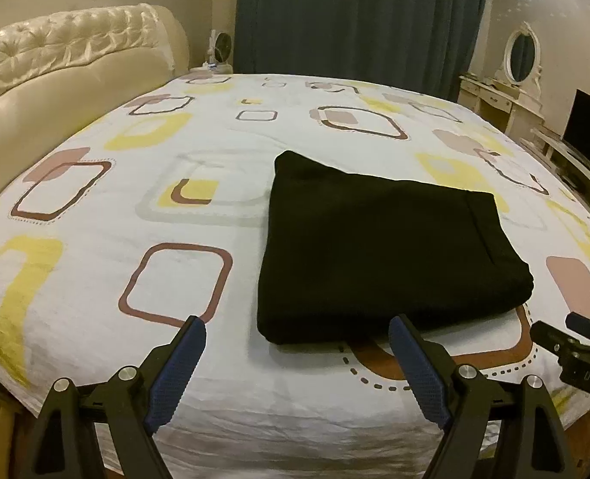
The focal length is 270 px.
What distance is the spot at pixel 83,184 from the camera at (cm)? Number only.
38.6

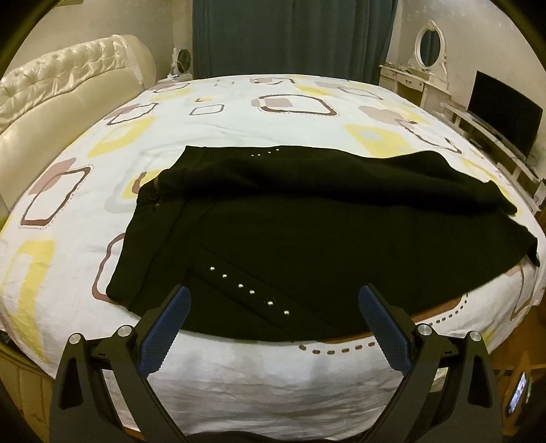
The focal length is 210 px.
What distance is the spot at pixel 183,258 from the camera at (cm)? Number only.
19.6

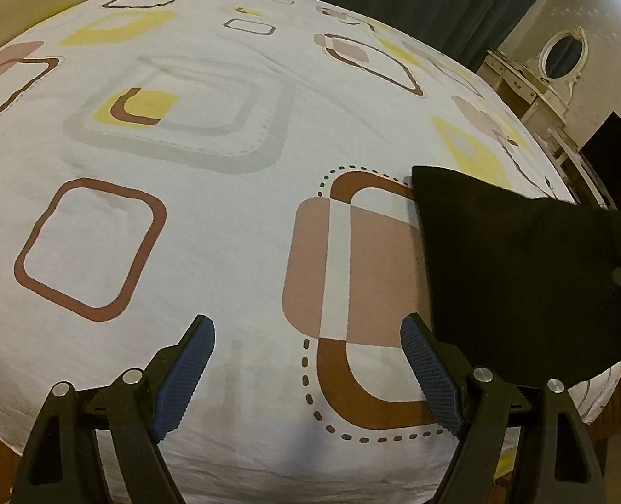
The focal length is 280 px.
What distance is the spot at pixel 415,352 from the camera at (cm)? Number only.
10.5

